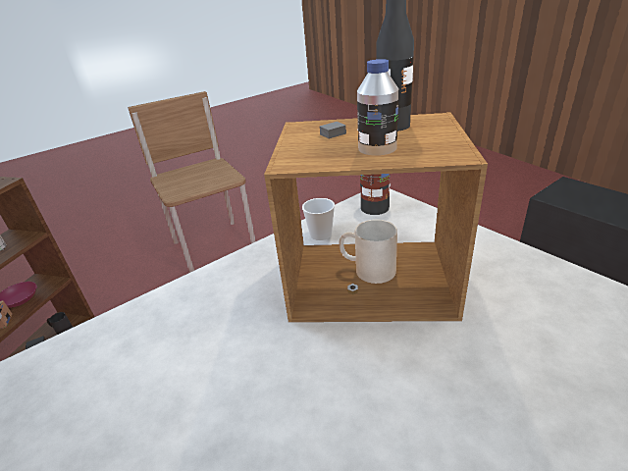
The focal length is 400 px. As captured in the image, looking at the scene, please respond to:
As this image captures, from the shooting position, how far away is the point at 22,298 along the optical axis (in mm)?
1753

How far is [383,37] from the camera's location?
63.0cm

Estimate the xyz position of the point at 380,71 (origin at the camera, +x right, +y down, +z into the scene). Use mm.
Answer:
(92, -229, 563)

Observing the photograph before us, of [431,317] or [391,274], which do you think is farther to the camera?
[391,274]

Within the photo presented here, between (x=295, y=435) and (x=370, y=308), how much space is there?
0.888ft

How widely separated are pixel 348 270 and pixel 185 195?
1.415m

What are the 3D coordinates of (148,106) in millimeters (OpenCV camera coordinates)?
(-869, -678, 2119)

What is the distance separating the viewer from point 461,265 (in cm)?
68.3

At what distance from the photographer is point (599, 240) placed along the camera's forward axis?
65.97 inches

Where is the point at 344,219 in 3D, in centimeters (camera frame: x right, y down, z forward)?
(8.0, -4.2, 104.9)

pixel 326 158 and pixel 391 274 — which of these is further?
pixel 391 274

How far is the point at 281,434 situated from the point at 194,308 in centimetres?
33.4

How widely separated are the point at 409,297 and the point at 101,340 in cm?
58.6

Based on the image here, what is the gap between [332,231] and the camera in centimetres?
100.7

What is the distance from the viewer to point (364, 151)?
2.040 ft

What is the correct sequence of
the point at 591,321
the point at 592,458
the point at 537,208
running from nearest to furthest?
the point at 592,458, the point at 591,321, the point at 537,208

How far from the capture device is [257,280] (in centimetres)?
86.7

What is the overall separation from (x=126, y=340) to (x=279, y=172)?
0.443 m

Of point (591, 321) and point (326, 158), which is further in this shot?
point (591, 321)

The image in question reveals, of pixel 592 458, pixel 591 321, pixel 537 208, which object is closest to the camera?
pixel 592 458

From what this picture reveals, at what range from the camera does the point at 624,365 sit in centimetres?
61.8

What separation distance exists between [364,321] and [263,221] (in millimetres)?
2002

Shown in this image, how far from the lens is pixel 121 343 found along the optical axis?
743 mm
